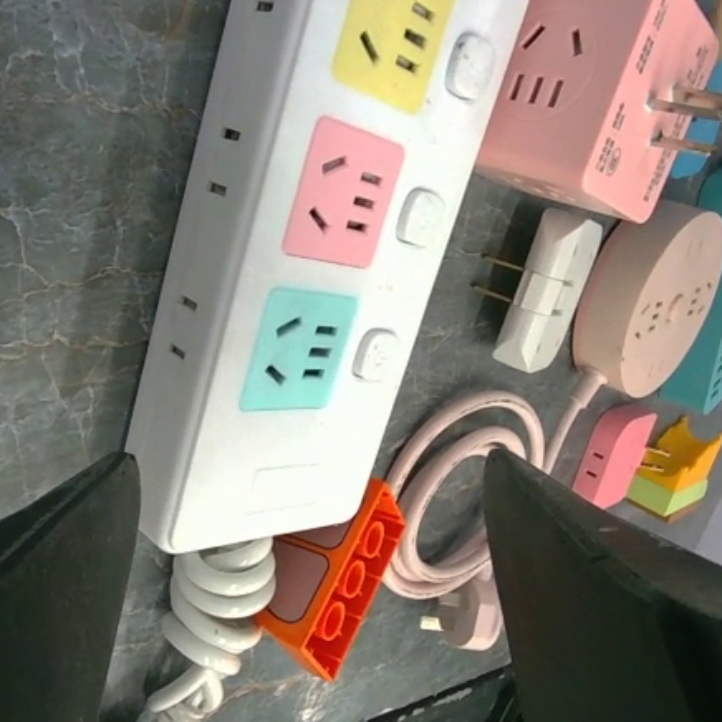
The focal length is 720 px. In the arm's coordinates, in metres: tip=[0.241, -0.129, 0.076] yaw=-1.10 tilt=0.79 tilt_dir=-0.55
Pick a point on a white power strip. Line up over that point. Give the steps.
White power strip: at (361, 57)
Going straight down, the gripper lands at: (198, 389)
Offset right in the image ≈ 0.048 m
Offset up in the image ≈ 0.073 m
Image right, in the arm's axes = (cos(yaw), sin(yaw)) = (cos(-1.10), sin(-1.10)) = (0.454, -0.891)
Image up, in the arm's axes = (-sin(yaw), cos(yaw)) = (0.891, 0.454)
Move = offset right * image right + offset up * image up = 0.048 * (0.454, -0.891) + 0.073 * (0.891, 0.454) = (0.087, -0.010) m
New position = tip + move = (0.241, -0.129) + (0.087, -0.010) = (0.328, -0.139) m
Length of the move = sqrt(0.087^2 + (-0.010)^2) = 0.088 m
Already lined up (within 0.02 m)? 0.088 >= 0.02, so no
